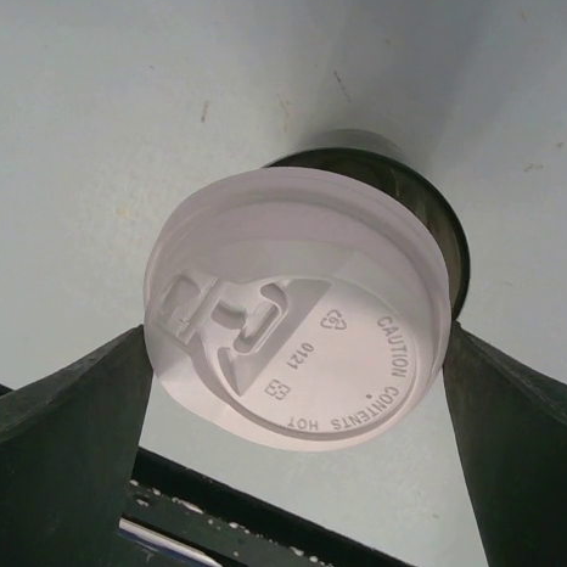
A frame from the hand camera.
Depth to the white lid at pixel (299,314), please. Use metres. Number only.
0.130
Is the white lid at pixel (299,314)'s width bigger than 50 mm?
Yes.
